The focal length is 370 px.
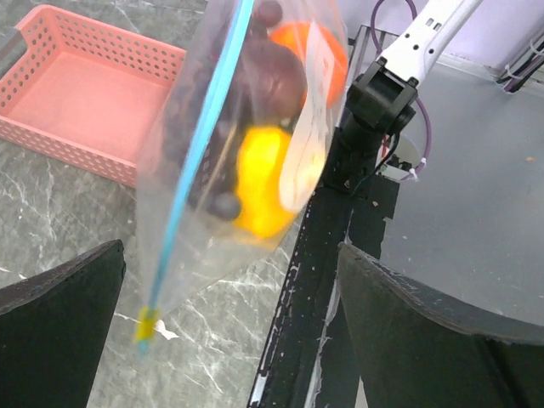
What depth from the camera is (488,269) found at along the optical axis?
543 millimetres

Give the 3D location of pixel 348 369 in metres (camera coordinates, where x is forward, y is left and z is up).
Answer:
(0.446, -0.092, -0.199)

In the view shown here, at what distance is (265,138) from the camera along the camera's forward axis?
25.1 centimetres

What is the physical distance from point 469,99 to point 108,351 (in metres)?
0.72

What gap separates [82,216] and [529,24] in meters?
0.80

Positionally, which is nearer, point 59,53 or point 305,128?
point 305,128

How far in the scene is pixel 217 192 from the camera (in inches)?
10.02

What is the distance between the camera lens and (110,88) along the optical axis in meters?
0.58

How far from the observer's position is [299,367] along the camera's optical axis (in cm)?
44.0

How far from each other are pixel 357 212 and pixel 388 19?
42.5cm

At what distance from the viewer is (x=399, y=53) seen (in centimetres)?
45.5

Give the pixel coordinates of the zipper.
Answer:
[195, 161]

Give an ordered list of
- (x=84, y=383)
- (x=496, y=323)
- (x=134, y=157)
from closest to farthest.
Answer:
(x=496, y=323) < (x=84, y=383) < (x=134, y=157)

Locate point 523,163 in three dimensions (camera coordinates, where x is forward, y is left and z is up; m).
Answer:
(0.648, -0.423, 0.068)

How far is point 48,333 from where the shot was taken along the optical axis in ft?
0.29

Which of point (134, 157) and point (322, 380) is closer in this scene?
point (322, 380)

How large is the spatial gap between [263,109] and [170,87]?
40.6 centimetres

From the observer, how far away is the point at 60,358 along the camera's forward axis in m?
0.09
